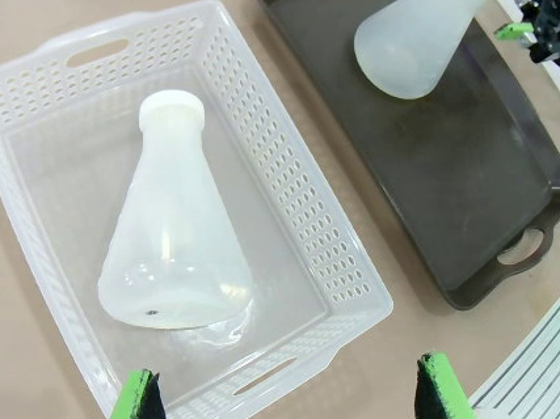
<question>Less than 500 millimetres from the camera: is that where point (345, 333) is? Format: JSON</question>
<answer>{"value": true}</answer>
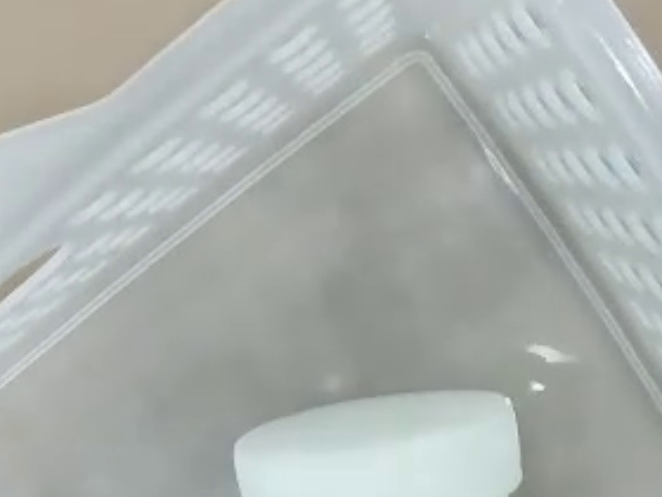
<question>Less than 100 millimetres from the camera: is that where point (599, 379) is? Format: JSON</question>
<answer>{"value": false}</answer>
